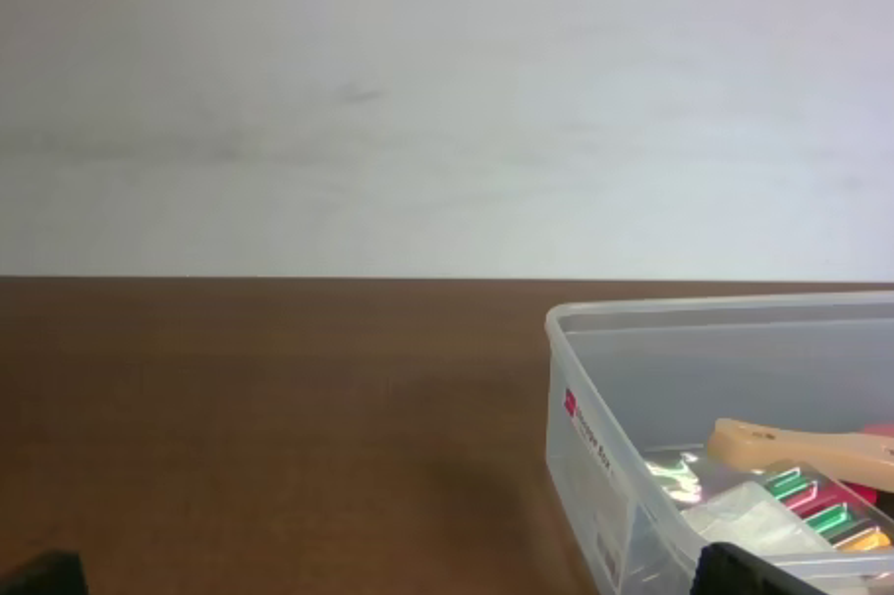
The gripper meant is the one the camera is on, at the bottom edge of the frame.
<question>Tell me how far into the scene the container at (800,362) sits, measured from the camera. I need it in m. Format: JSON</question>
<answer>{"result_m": 0.373}</answer>
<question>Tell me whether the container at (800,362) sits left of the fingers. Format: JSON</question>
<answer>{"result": false}</answer>
